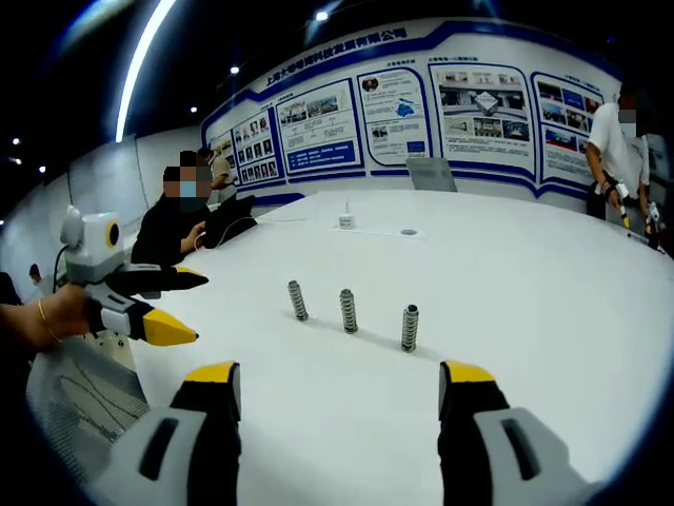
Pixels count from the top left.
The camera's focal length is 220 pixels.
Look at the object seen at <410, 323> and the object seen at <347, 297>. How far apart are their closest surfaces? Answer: 2.4 inches
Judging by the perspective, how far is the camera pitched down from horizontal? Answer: 24 degrees
